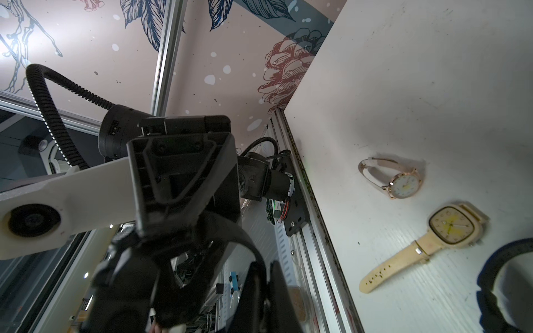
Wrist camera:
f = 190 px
Prompt: Can you tell how far the cream watch near (404, 184) is from the camera (centimeters)? Round it.
Response: Roughly 21 cm.

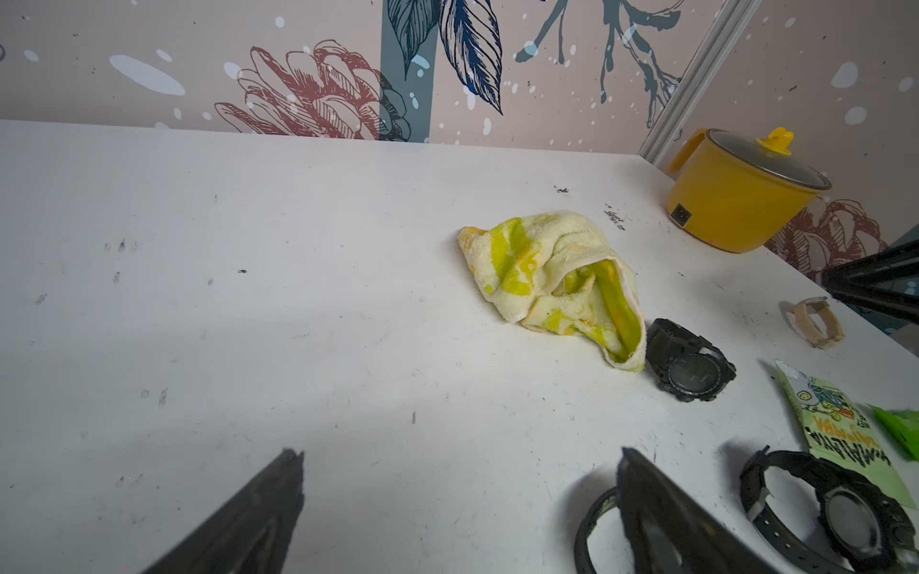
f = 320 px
Prompt: Can you tell how far the yellow towel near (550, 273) is from the camera (centimeters)? Round it.
Response: Roughly 32 cm.

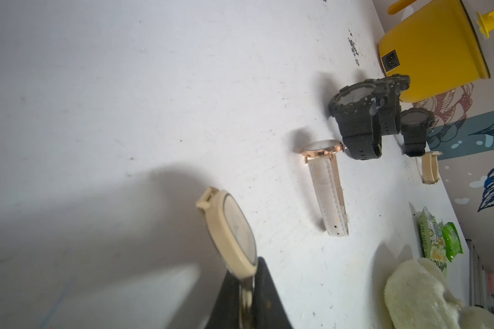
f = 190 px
Prompt: Can you tell how far the watch near (417, 120) is from the camera (centimeters)? Round it.
Response: Roughly 31 cm.

